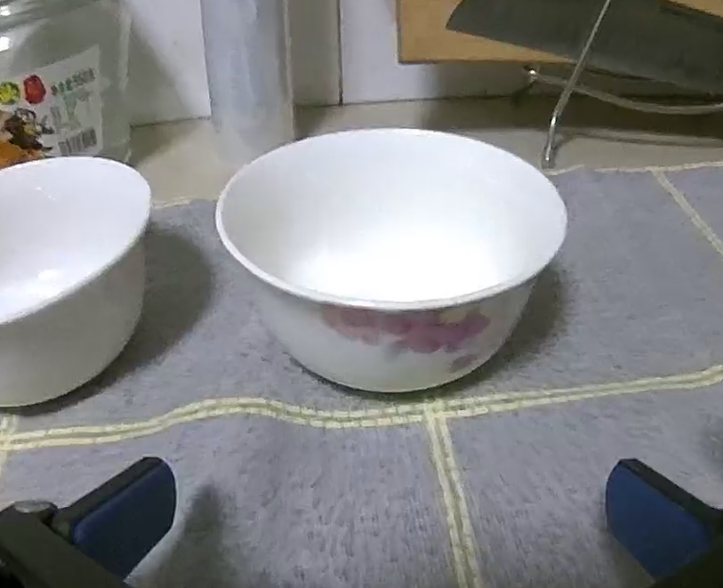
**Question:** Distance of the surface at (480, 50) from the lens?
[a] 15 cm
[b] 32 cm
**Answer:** b

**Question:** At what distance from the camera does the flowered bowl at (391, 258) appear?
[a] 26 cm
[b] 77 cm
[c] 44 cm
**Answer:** a

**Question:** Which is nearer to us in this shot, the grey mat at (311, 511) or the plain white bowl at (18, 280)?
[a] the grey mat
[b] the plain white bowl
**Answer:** a

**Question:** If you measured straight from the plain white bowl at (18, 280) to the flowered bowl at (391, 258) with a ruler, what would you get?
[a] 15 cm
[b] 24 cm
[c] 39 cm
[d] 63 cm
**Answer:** a

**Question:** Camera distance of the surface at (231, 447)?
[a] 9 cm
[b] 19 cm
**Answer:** b

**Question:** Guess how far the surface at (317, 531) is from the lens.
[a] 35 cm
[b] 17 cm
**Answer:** b

